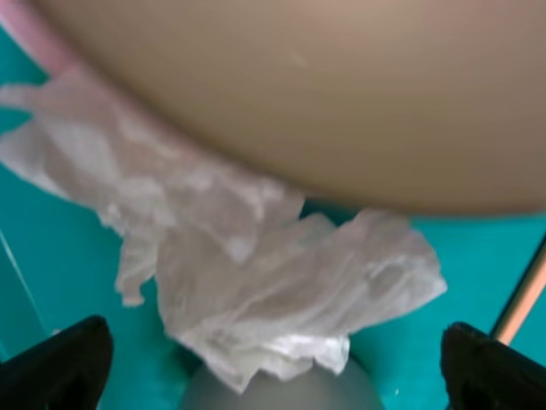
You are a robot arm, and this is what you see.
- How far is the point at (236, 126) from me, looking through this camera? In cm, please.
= 11.2
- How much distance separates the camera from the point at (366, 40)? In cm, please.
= 10.4
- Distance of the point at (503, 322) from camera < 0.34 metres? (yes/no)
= yes
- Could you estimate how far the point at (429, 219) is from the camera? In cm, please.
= 14.0
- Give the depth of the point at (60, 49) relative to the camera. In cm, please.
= 11.0
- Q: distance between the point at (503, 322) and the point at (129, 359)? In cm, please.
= 18.9
